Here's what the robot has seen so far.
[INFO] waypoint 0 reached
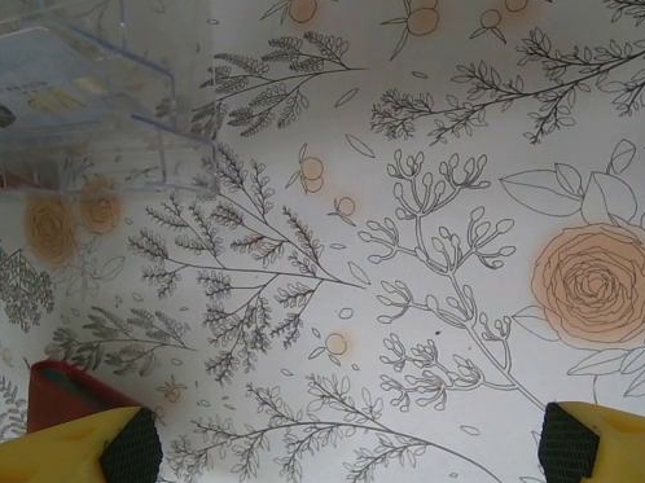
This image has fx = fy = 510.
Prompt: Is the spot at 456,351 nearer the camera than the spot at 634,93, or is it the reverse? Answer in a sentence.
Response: That would be the spot at 634,93.

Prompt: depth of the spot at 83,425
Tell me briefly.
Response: About 8.3 cm.

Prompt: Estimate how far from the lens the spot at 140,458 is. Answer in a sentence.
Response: It's 8.8 cm away.

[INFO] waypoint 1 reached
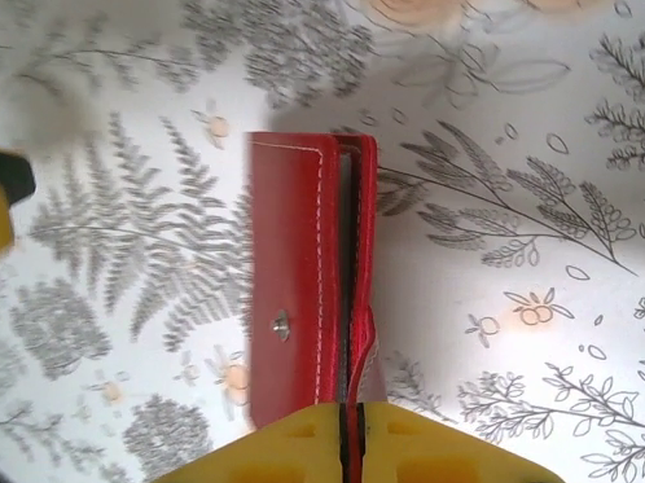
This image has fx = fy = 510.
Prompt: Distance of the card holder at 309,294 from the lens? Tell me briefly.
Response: Estimated at 12.6 cm.

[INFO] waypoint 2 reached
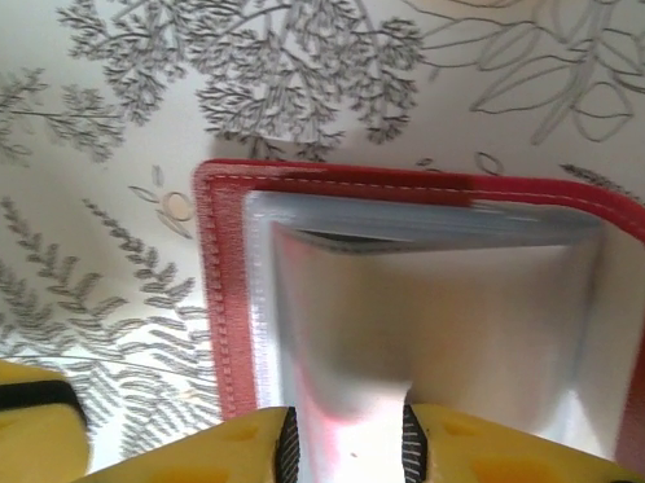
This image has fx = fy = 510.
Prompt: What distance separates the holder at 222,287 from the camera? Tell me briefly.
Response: Depth: 12.5 cm.

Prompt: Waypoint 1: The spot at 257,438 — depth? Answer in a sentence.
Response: It's 7.7 cm away.

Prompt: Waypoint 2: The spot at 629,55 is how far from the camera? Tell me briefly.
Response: About 8.0 cm from the camera.

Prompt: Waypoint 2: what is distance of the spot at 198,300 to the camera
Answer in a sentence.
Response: Its depth is about 13.2 cm.

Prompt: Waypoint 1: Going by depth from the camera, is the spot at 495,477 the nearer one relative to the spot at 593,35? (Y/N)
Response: Y

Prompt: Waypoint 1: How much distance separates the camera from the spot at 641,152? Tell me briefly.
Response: 12.8 cm.

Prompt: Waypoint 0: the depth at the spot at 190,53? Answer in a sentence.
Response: It's about 21.6 cm away.

